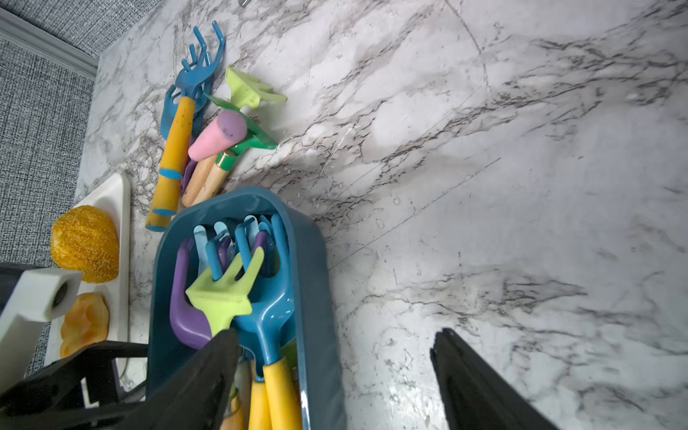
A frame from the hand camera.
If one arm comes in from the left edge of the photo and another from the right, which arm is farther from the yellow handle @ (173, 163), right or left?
right

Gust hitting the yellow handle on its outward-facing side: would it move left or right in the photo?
right

